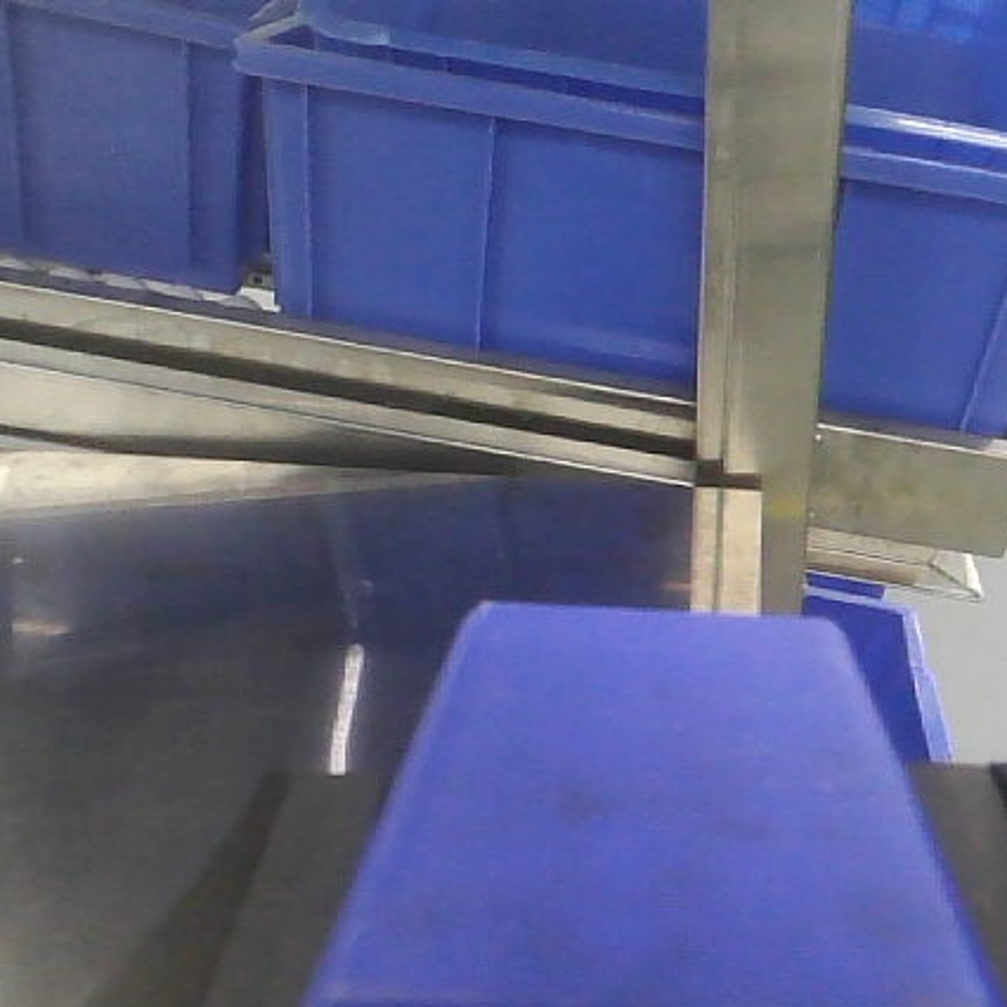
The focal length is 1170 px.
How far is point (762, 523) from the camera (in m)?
0.635
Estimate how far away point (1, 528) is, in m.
0.577
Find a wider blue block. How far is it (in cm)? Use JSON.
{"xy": [653, 904], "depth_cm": 7.7}
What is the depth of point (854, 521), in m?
0.682
